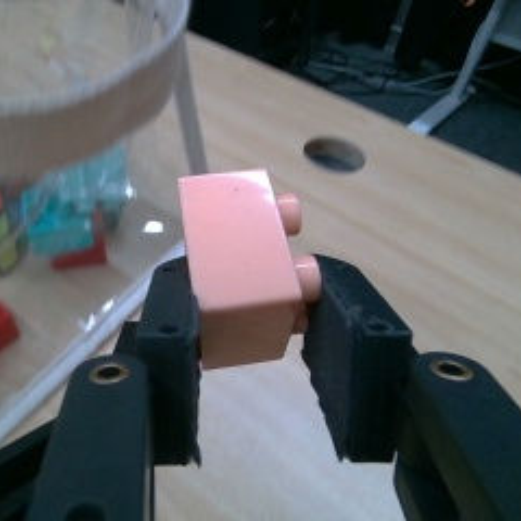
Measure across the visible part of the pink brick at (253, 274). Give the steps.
Real span ~ 4.0 cm
Edges: (240, 171), (265, 360)
Apparent span = sqrt((265 - 240)**2 + (360 - 171)**2) = 191 px
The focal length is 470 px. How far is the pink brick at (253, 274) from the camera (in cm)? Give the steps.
Depth = focal length * real span / apparent span = 470 * 4.0 / 191 = 9.8 cm
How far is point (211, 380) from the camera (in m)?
0.234
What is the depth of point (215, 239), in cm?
9.2
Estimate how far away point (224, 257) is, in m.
0.091
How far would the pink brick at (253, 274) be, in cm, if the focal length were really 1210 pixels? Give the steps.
Depth = focal length * real span / apparent span = 1210 * 4.0 / 191 = 25.3 cm
